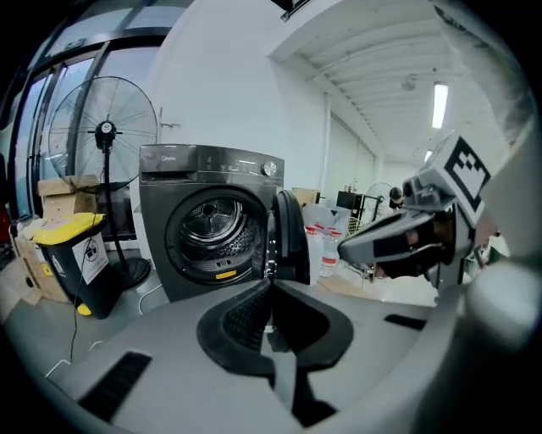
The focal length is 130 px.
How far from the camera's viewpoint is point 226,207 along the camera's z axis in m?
0.976

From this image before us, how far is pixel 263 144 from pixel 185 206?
117.5 cm

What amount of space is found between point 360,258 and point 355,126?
376.7cm

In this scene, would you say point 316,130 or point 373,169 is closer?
point 316,130

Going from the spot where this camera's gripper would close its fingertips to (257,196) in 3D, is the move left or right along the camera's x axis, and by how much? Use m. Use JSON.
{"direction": "left", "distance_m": 0.064}

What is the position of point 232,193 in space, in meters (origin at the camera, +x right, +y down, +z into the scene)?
(-0.148, -0.093, 0.490)

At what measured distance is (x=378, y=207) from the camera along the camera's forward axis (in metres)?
2.189

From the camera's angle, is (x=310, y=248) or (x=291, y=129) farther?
(x=291, y=129)

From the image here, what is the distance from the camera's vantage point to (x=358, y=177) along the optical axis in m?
3.154

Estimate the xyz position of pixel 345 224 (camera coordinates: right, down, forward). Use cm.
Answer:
(102.4, 9.6, 159.1)

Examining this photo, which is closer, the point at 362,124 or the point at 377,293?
the point at 377,293

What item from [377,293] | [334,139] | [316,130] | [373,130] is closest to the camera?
[377,293]

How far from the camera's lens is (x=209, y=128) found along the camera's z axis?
3.124 feet

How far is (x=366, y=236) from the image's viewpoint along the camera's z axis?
121mm

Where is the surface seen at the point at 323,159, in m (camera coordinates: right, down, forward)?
(0.857, -0.926, 1.868)

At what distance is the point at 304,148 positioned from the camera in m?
1.609

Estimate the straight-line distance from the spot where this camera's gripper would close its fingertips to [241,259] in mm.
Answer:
582

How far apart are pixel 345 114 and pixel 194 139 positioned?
9.631 feet

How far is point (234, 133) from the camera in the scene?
1084mm

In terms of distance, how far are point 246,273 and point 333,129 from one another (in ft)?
9.421

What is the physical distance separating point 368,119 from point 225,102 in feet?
11.003

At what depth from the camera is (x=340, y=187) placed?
2674 millimetres

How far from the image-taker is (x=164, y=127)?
744mm

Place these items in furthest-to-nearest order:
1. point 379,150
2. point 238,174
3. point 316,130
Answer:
1. point 379,150
2. point 316,130
3. point 238,174

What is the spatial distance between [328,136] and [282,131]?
3.130 ft

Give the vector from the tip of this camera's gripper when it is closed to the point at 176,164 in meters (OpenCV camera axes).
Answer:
(-0.319, -0.231, 0.243)

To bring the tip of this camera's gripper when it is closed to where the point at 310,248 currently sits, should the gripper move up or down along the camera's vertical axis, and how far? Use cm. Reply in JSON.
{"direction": "down", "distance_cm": 19.5}
